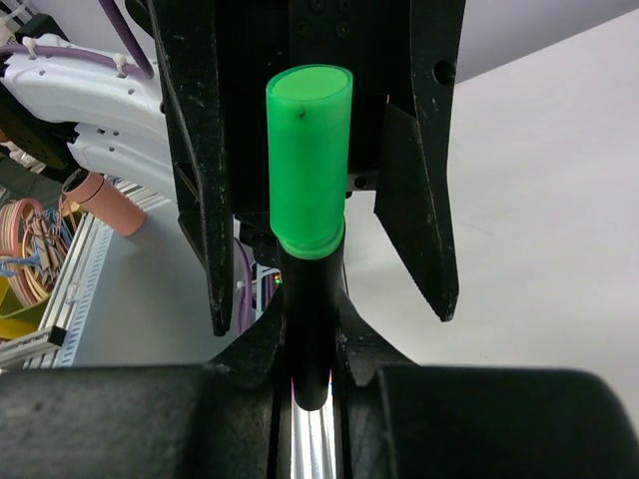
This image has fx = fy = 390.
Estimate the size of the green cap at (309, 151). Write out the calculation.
Real span ≈ 3.9 cm
Opposite edges: (309, 65), (309, 258)
Span in pixels = 258 − 65 = 193 px
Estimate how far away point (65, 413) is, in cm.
3.2
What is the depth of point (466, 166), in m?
0.51
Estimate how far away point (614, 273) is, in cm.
36.7
